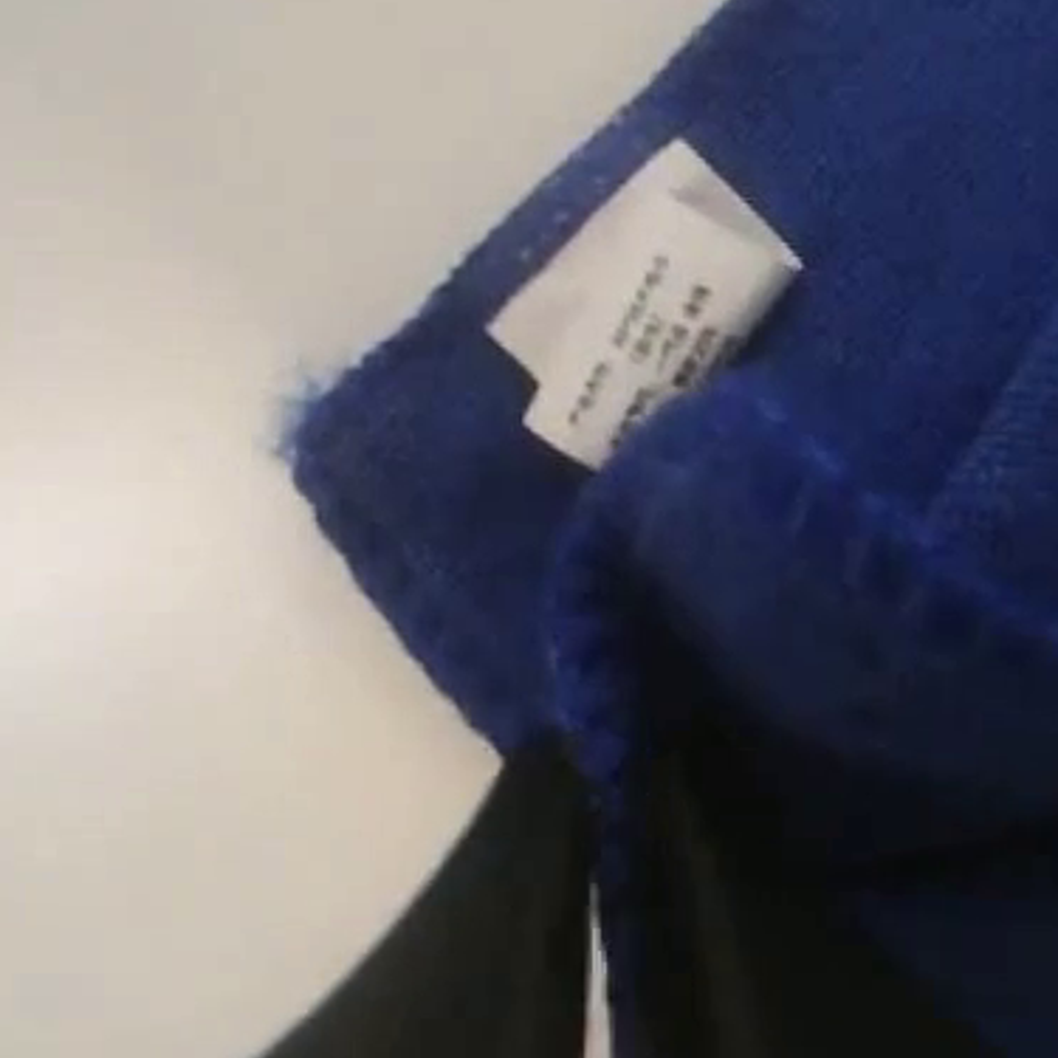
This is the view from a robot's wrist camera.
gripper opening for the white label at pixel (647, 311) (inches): 0.8
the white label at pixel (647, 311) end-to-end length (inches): 1.2
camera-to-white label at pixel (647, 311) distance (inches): 5.1
